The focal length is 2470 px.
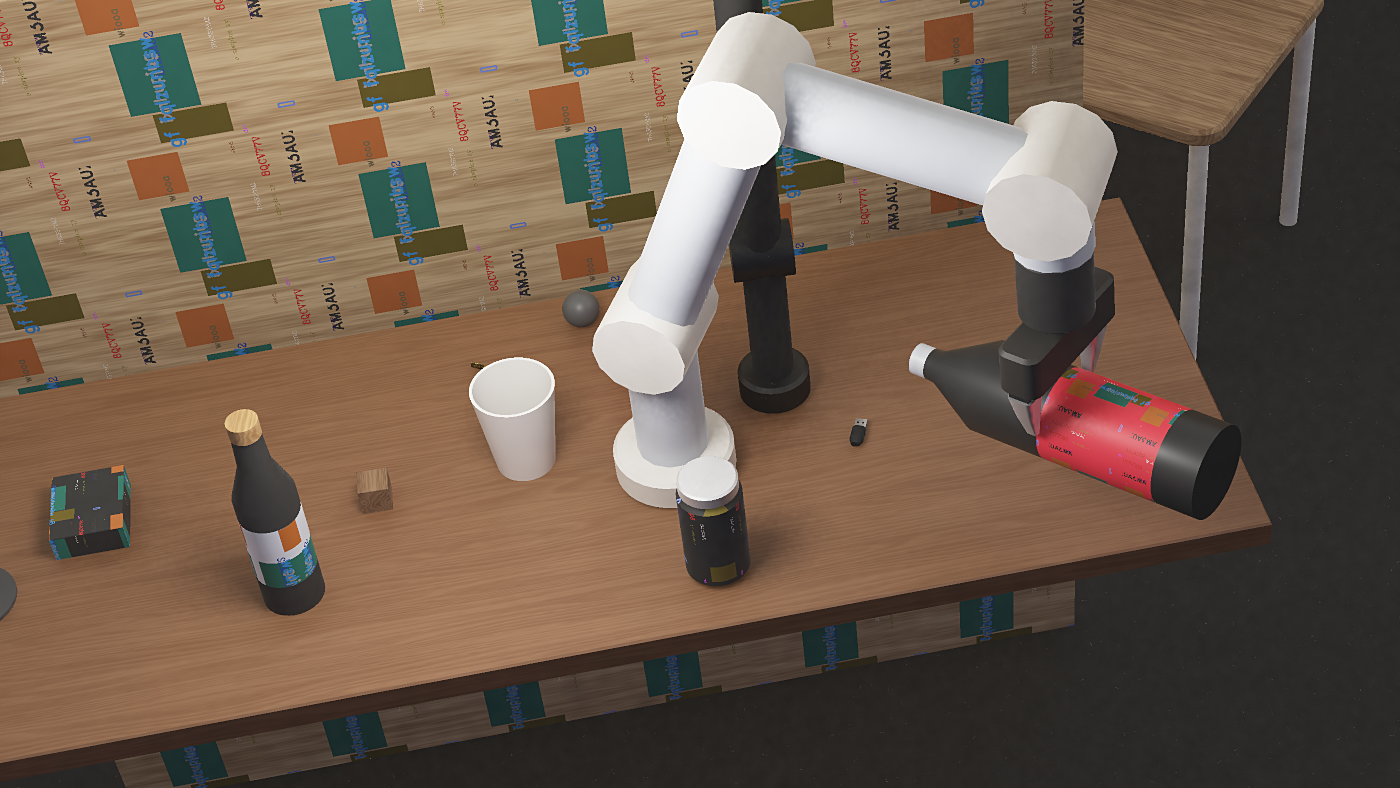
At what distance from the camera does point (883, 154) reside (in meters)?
2.040

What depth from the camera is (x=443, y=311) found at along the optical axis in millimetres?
2878

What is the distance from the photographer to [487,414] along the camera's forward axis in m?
2.381

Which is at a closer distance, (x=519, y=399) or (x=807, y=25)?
(x=519, y=399)

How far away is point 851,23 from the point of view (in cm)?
269.7

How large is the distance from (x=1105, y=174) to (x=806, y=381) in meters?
0.527

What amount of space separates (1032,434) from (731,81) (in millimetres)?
428

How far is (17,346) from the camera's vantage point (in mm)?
2811

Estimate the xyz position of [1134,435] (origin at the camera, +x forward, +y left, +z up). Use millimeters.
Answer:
(2137, -376, -36)

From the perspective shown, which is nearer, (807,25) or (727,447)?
(727,447)

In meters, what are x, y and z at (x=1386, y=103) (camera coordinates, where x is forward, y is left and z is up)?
(4.219, -1.172, 0.496)

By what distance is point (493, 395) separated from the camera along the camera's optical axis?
2448mm

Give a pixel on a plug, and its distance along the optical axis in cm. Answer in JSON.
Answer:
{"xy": [858, 432], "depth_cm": 244.5}

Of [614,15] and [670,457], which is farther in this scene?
[614,15]

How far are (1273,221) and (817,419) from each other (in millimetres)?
1777

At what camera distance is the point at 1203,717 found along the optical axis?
3314mm

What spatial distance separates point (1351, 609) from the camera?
3.424 metres

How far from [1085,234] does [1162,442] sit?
222mm

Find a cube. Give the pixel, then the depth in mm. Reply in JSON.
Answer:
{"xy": [374, 490], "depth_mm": 2422}
